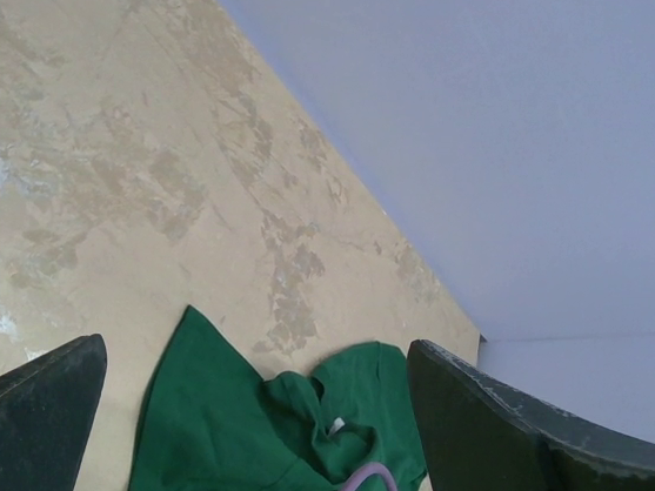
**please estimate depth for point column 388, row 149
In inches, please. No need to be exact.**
30 inches.

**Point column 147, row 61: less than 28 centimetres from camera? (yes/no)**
No.

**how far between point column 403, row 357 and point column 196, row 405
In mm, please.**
418 millimetres.

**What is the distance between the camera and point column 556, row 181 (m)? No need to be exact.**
0.73 metres.

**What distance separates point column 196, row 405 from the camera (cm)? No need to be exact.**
46 centimetres.

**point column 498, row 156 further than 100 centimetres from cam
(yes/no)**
No.

